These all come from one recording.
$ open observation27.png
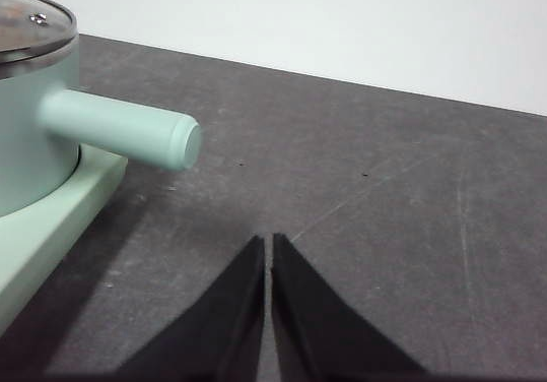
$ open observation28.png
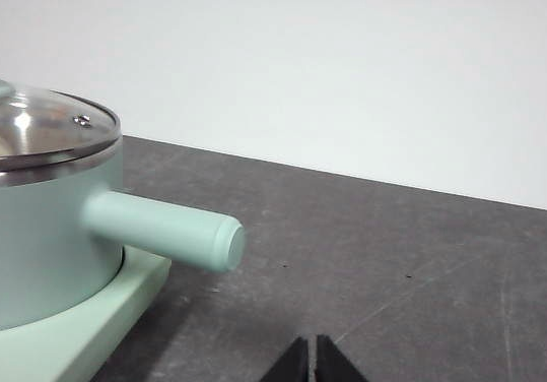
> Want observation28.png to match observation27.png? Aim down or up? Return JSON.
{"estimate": "down"}
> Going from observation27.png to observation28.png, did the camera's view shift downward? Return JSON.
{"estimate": "no"}
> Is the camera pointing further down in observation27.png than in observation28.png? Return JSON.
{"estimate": "yes"}
